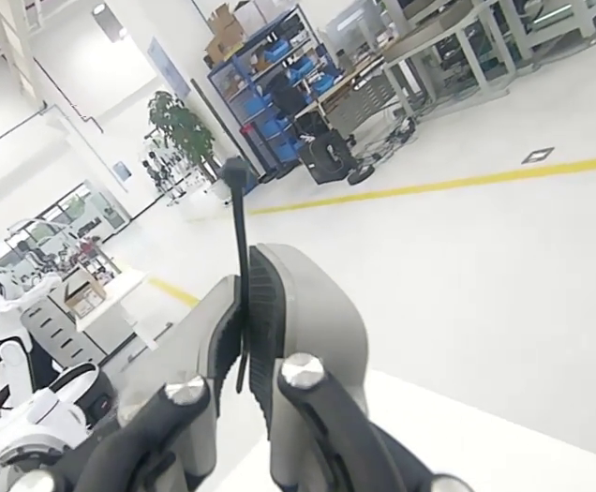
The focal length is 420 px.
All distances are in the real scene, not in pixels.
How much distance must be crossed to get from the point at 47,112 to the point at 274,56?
390.5 cm

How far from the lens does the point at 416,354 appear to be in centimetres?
171.2

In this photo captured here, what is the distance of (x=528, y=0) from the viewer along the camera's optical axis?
3.580 m

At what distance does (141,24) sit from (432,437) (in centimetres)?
562.9

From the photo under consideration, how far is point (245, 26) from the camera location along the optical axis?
4953 mm

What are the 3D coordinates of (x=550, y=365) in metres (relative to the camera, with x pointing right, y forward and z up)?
(0.761, 1.385, -0.379)

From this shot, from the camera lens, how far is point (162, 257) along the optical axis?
5.456m

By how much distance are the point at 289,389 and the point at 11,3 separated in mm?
7256

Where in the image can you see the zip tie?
(241, 250)

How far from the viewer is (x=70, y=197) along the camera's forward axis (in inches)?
243.63

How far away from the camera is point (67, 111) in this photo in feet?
20.868

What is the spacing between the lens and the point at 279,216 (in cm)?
433.1

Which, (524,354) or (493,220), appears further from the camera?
(493,220)

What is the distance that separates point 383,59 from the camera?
160.26 inches

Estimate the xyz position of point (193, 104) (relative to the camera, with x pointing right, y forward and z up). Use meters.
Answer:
(-1.408, 5.420, 1.822)

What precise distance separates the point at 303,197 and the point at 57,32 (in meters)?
5.097

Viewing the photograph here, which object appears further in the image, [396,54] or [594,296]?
[396,54]

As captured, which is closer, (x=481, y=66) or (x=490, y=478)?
(x=490, y=478)
